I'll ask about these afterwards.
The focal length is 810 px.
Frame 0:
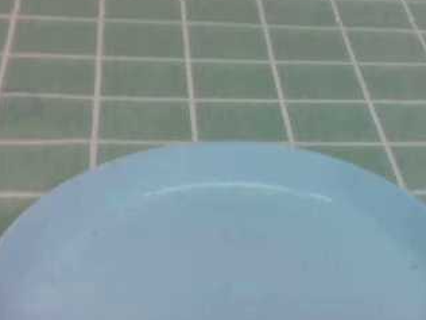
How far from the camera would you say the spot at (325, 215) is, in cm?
Approximately 35 cm
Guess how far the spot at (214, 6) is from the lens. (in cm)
Approximately 49 cm
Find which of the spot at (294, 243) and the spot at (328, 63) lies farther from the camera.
The spot at (328, 63)
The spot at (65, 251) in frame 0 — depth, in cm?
Approximately 32 cm
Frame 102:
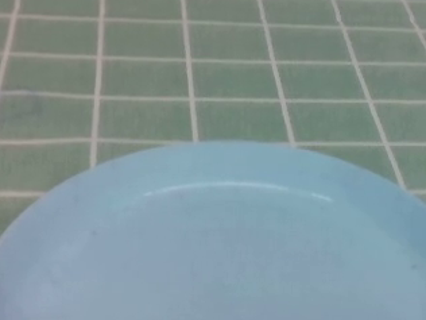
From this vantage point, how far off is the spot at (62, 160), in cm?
Approximately 37 cm
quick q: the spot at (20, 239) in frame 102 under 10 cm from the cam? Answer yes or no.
No
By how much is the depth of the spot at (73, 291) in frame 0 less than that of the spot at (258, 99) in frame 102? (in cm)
11 cm
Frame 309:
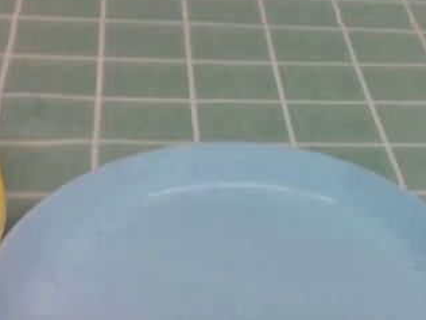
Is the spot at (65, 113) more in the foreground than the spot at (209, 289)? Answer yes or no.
No
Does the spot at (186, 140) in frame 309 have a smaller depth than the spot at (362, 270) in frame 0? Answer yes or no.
No
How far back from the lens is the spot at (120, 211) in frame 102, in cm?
Approximately 34 cm
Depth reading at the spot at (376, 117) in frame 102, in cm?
Approximately 42 cm
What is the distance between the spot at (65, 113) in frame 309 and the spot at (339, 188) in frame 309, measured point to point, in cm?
Approximately 14 cm
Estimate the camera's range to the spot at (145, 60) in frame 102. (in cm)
Approximately 44 cm
